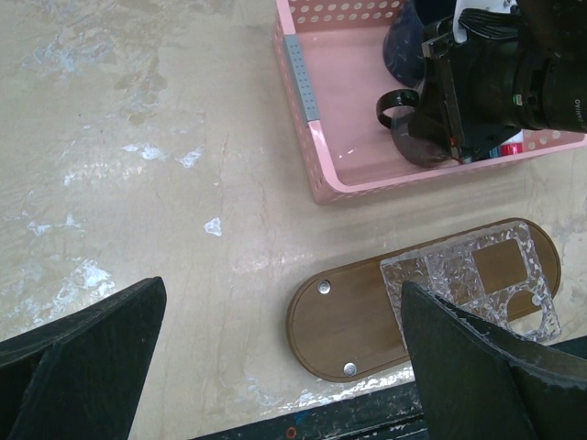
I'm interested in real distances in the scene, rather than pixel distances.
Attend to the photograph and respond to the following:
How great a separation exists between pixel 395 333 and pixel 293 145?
210 mm

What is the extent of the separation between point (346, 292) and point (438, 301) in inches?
10.00

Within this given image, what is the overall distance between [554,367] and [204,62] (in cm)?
40.8

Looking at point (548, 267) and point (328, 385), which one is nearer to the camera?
point (328, 385)

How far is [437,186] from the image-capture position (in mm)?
437

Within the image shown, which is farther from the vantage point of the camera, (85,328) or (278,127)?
(278,127)

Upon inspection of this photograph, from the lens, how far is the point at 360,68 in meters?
0.442

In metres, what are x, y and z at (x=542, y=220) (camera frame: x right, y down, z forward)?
(0.296, 0.000, 0.460)

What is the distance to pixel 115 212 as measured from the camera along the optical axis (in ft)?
1.176

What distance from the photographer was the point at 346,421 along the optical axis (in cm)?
37.2

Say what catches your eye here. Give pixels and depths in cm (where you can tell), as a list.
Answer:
- tray (348, 321): 35.9 cm
- clear moulded holder (476, 285)
- table (46, 137): 35.8 cm

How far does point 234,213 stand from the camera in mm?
382

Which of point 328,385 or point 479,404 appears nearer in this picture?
point 479,404

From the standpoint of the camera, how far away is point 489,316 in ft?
1.001

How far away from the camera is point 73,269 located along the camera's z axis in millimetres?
342

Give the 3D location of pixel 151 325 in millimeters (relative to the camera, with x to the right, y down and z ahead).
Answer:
(-48, 36, 134)

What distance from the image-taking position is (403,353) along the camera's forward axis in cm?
36.6

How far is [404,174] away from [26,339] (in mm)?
392
